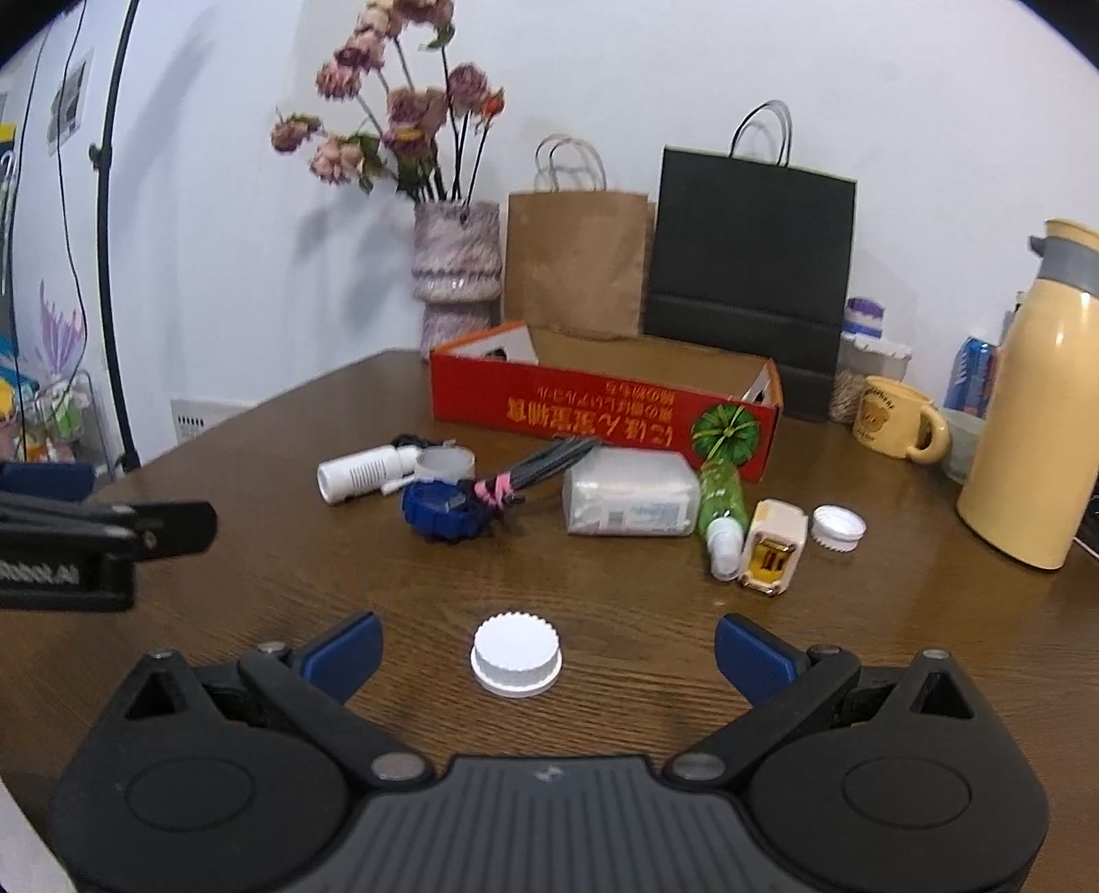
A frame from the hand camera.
From the camera's view, to catch the white cap at x=516, y=649 before it topples sideways into the yellow mug, put the support on its right or left side?
right

Assuming grippers parked at each side edge of the image and the closer one picks things up, will the left gripper pick up the yellow mug?
no

